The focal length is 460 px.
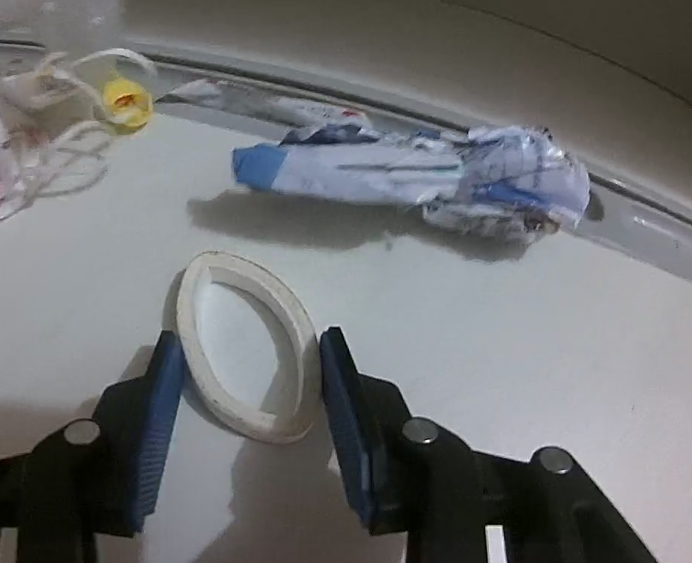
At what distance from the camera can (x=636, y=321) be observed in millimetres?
157

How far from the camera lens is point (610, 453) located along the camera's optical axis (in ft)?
0.412

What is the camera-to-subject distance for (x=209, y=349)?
12.6 centimetres

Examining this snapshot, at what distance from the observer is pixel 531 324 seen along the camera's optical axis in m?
0.148

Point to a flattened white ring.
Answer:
[294,315]

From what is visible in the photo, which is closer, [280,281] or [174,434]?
[174,434]

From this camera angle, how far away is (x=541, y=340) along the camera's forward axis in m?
0.145

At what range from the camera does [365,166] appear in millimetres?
137

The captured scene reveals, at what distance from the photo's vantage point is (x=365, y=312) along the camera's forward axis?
141 mm

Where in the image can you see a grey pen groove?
(675, 245)

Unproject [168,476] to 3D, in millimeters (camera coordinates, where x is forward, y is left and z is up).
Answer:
(105, 43, -51)

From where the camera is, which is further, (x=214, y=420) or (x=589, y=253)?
(x=589, y=253)

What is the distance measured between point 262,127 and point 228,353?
10.2 cm

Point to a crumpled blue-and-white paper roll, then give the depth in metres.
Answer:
(414,181), 0.141 metres

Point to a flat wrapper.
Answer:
(287, 106)

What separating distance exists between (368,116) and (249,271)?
10.3 centimetres

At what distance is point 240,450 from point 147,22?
0.243 m

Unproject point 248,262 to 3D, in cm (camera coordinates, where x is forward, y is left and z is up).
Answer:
(13.9, 3.0, 0.6)

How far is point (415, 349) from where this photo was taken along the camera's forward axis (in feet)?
0.446

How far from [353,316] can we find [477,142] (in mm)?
72

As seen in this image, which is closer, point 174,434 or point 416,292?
point 174,434
